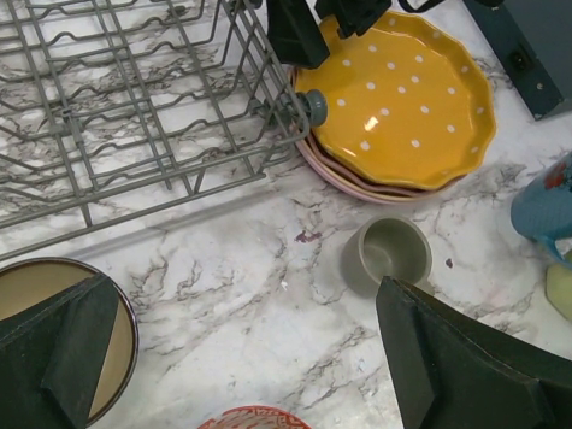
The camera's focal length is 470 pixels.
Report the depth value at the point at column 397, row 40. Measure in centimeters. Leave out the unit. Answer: 47.8
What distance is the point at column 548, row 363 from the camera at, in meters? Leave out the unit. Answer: 0.081
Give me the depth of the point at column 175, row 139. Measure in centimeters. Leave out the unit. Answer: 42.3
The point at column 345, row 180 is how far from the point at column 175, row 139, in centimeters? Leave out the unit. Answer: 15.6
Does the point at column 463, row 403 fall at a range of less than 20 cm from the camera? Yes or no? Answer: yes
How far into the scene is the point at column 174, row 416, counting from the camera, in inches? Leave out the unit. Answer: 13.4
